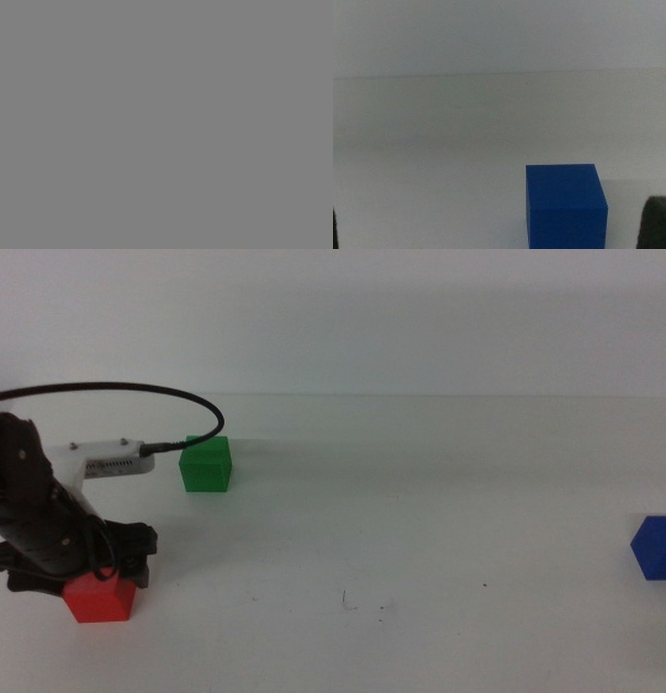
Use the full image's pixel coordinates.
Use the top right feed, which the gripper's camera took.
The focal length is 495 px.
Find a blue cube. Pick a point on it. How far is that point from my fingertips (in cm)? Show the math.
Where the fingertips would meet: at (489, 233), depth ~ 11.9 cm
Blue cube: at (566, 213), depth ~ 31.9 cm
Forward = object depth - fingertip depth = 31.9 - 11.9 = 20.0 cm
Right of the fingertips ~ 6.0 cm
Down from the fingertips ~ 4.1 cm
Distance = sqrt(forward**2 + right**2 + down**2) = sqrt(20.0**2 + 6.0**2 + 4.1**2) = 21.3 cm
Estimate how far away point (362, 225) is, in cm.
39.5
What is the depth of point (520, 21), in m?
0.626
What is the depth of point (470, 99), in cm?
58.8
